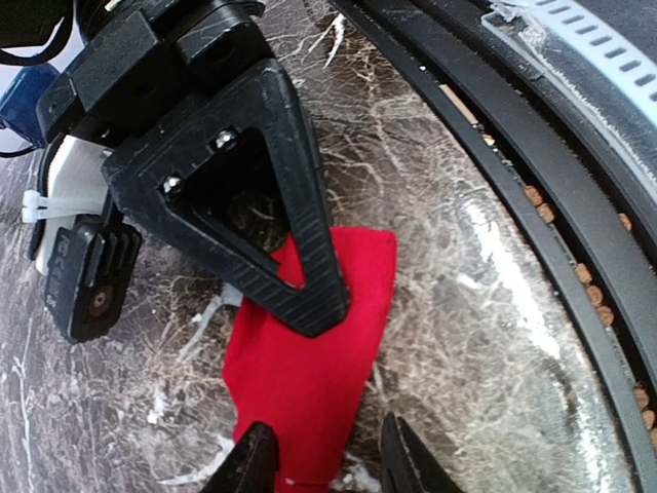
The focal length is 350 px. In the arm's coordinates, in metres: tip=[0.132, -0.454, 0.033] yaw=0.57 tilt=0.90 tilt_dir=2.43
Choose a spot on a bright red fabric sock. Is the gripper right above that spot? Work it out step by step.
Bright red fabric sock: pixel (298, 384)
Going straight down, the gripper lands at: (342, 427)
Error right in the image ≈ -0.012 m
Error up in the image ≈ 0.015 m
Image right, in the arm's axes = (cos(yaw), sin(yaw)) = (cos(0.57), sin(0.57)) = (0.842, 0.540)
Image up, in the arm's axes = (-sin(yaw), cos(yaw)) = (-0.540, 0.842)
Move = error right × image right + error up × image up = -0.012 × (0.842, 0.540) + 0.015 × (-0.540, 0.842) = (-0.018, 0.006) m
Target = tip + move = (0.132, -0.454) + (-0.018, 0.006) = (0.114, -0.448) m
Distance to move = √((-0.018)² + 0.006²) = 0.019 m
Lined up (within 0.02 m)? 0.019 < 0.02, so yes
